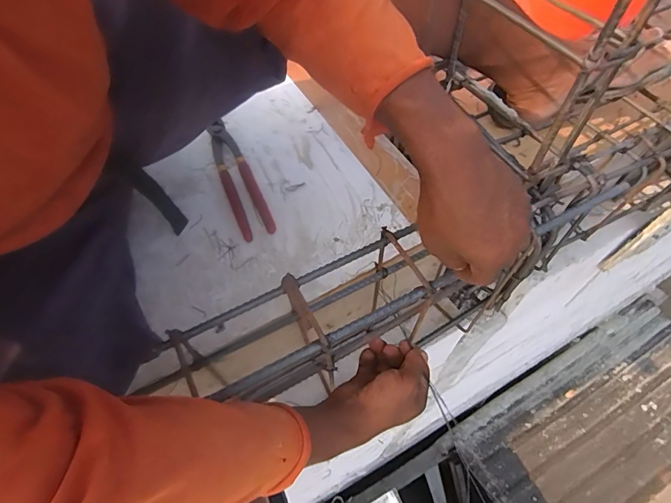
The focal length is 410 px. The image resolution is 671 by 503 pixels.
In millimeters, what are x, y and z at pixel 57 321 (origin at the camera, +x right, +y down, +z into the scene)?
(-232, 58, 343)

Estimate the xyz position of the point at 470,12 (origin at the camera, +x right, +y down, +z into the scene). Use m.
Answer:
(0.146, -0.257, 0.443)

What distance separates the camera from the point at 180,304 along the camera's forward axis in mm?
469

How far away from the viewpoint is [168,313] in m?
0.463

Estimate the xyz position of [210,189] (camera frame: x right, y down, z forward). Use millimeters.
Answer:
(-168, -83, 555)

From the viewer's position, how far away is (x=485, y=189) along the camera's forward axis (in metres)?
0.284

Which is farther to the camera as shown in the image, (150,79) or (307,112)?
(307,112)

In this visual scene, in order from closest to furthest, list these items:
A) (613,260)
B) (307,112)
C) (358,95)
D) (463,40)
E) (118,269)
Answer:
(358,95) → (118,269) → (463,40) → (307,112) → (613,260)

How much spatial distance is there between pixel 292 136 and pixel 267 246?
188 mm

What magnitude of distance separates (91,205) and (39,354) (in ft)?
0.531

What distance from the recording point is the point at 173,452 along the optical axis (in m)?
0.254

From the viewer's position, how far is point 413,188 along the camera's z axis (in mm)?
543

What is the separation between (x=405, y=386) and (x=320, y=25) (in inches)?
12.31

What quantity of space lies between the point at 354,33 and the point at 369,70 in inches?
0.99

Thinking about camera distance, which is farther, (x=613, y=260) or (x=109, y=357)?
(x=613, y=260)

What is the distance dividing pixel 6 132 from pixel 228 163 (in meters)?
0.362

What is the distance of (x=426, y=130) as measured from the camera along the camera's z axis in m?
0.277

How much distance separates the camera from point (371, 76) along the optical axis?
0.907ft

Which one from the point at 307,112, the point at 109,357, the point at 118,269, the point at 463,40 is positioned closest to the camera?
the point at 109,357

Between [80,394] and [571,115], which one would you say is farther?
[571,115]

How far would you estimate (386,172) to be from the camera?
55.4 centimetres

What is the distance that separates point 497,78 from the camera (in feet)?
1.744
